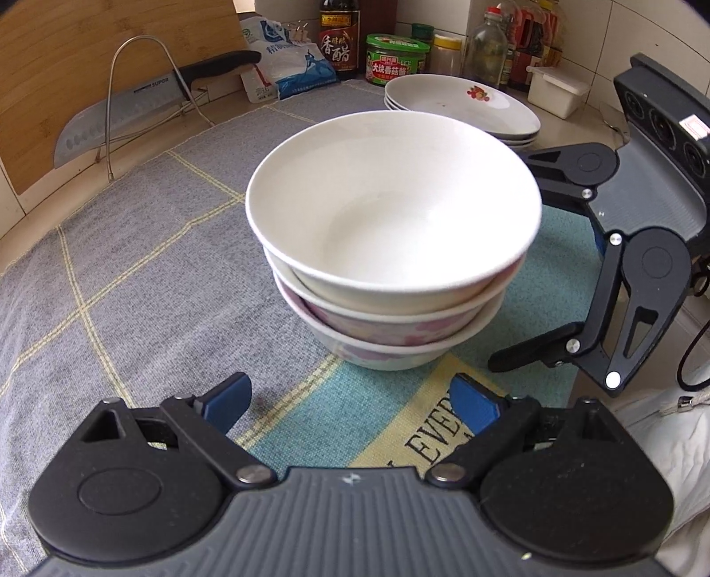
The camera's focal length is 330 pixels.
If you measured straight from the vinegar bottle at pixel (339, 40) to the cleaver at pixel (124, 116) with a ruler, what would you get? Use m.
0.342 m.
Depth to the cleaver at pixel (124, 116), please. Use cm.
26.2 cm.
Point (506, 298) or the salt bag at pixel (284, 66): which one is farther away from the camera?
The salt bag at pixel (284, 66).
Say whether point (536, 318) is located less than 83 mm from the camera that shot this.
Nope.
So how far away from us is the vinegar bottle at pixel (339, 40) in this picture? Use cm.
40.6 cm.
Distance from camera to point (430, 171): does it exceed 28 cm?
Nope.
